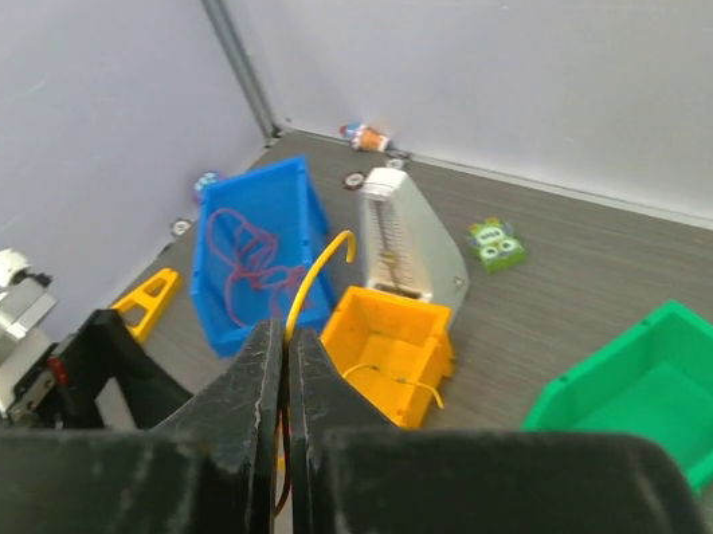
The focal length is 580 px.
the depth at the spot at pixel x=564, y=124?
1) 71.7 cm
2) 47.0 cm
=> 1) 71.7 cm
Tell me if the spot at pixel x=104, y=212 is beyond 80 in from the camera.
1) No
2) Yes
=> 1) No
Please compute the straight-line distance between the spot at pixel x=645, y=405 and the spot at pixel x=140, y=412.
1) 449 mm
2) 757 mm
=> 1) 449 mm
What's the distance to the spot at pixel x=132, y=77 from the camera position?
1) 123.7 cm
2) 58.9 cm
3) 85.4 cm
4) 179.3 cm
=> 3) 85.4 cm
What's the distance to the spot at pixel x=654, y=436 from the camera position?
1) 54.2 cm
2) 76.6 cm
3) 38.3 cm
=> 1) 54.2 cm
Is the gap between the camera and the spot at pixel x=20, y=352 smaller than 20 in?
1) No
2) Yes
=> 2) Yes
